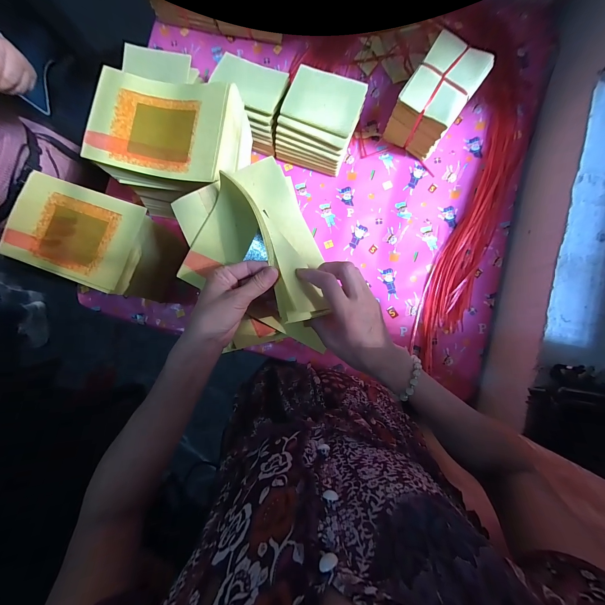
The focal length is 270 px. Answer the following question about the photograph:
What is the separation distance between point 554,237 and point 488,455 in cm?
46.2

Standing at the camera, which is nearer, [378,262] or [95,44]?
[378,262]

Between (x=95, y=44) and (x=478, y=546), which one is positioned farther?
(x=95, y=44)

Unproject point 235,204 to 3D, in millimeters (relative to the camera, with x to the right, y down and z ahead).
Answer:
(-92, -135, 364)

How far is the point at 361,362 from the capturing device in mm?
298

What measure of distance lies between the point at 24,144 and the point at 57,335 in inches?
53.84

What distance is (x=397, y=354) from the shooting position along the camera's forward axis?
1.006 ft

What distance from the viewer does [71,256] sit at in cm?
47.8

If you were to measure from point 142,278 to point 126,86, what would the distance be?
0.391m

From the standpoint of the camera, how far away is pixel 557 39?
0.633m

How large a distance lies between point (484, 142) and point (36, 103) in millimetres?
1455

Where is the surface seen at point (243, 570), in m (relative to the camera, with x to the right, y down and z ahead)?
(-0.039, 0.178, 0.176)

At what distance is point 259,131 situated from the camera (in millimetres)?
597

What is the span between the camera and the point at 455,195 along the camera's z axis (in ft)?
2.091

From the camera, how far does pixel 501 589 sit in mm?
166

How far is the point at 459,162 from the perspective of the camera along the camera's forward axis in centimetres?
64.2

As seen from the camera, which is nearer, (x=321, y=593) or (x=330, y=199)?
(x=321, y=593)

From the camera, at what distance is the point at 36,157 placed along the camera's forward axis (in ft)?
1.893

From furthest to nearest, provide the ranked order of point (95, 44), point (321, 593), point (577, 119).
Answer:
point (95, 44)
point (577, 119)
point (321, 593)

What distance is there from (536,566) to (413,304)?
0.467 m

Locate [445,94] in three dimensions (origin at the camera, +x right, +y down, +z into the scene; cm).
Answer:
(28.1, -40.9, 52.2)

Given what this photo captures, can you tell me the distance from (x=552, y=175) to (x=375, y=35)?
0.533m

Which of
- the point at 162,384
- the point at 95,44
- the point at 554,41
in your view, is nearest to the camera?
the point at 162,384
